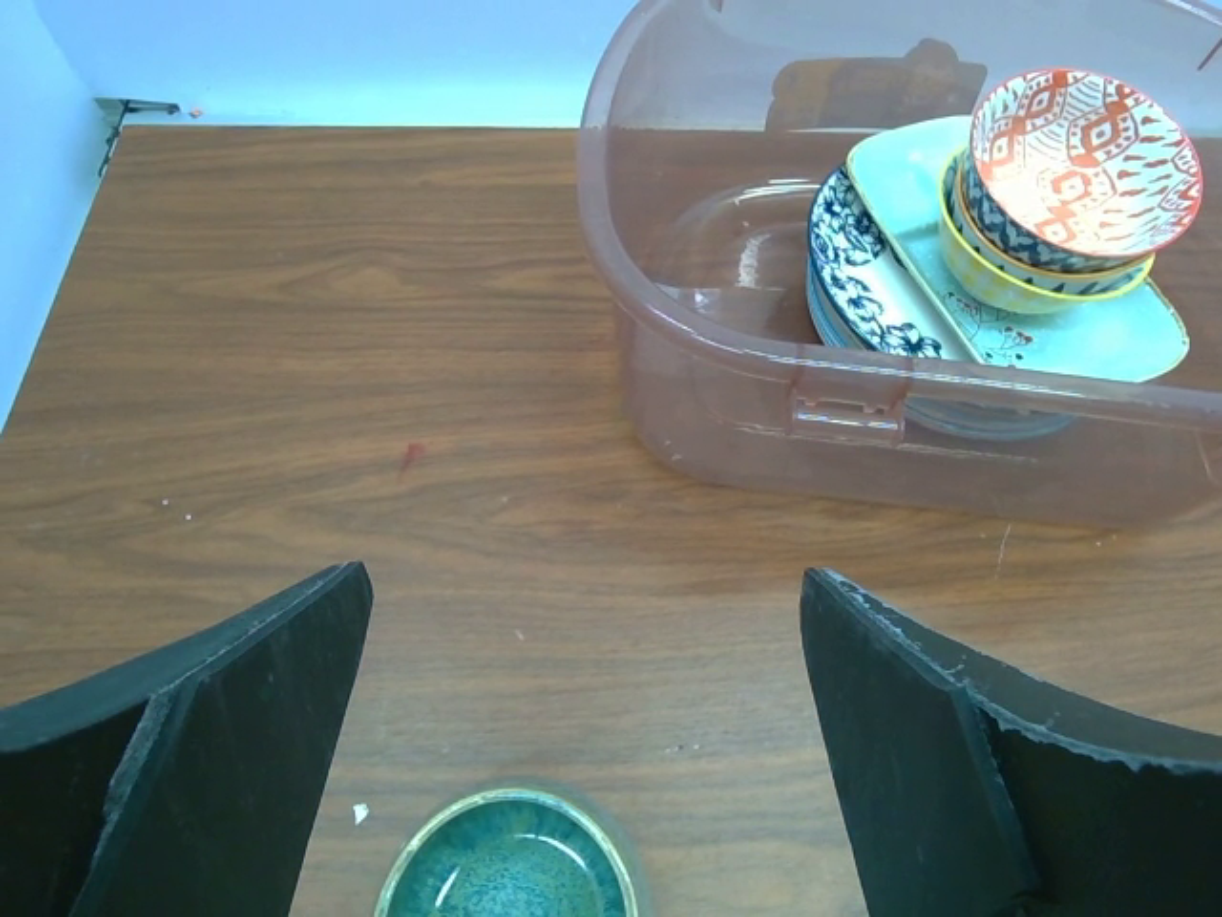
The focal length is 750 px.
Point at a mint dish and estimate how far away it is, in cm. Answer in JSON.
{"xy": [1070, 325], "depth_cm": 43.8}
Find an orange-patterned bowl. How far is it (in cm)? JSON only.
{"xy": [1083, 140], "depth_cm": 41.0}
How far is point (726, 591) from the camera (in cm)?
40.5
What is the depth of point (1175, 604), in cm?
41.8
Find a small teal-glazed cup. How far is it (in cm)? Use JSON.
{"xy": [506, 862], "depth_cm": 32.5}
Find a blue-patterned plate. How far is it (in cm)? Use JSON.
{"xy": [850, 268], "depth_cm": 46.3}
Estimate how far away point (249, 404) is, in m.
0.444
